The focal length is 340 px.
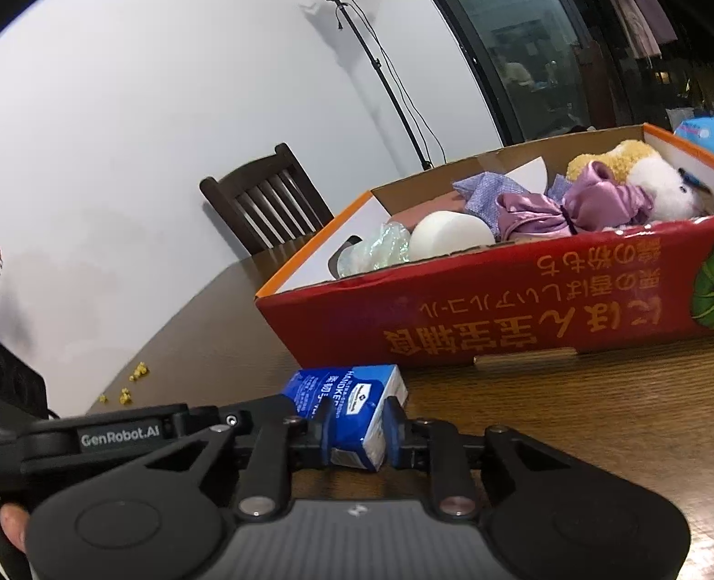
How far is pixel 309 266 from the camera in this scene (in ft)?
0.889

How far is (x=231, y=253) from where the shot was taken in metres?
0.870

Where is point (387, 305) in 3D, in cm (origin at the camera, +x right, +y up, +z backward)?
(1.6, -0.8, -17.5)

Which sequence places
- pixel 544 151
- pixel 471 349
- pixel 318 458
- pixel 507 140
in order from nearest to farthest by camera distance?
pixel 318 458 < pixel 471 349 < pixel 544 151 < pixel 507 140

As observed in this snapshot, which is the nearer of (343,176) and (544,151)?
(544,151)

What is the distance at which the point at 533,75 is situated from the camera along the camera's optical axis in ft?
4.255

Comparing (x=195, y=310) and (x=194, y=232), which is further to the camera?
(x=194, y=232)

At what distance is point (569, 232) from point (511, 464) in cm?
18.0

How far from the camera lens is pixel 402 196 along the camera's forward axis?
0.369 metres

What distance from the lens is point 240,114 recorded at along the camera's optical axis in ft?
3.134

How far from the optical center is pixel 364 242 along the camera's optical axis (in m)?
0.272

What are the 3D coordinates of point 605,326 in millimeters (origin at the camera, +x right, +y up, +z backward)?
(117, -14, -129)

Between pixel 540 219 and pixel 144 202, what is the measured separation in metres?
0.799

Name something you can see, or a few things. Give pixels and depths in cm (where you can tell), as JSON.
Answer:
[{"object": "dark wooden chair", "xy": [267, 202], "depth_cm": 93.7}, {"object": "purple satin cloth", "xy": [564, 211], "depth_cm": 19.4}, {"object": "plush toy", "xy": [642, 174]}, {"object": "white sponge ball", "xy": [450, 234], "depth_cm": 21.6}, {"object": "box", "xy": [495, 316], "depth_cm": 15.3}]

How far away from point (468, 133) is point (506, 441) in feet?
5.704

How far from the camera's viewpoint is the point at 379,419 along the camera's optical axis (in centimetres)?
13.9

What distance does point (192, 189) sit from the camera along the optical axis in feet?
2.591

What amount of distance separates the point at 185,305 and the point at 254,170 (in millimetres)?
435
